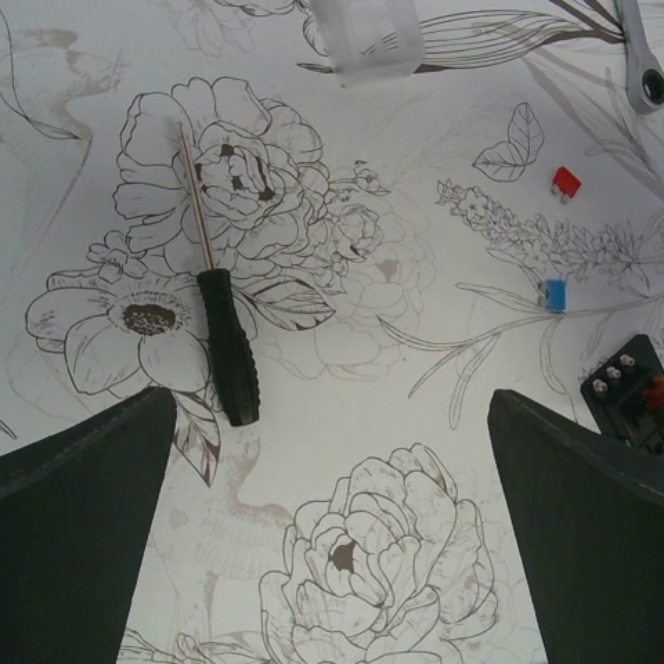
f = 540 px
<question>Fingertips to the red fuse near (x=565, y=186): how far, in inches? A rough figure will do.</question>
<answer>roughly 11 in</answer>
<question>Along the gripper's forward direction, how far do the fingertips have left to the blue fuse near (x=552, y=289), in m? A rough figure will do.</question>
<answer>roughly 0.16 m</answer>
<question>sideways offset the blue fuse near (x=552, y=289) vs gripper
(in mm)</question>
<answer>right 143 mm</answer>
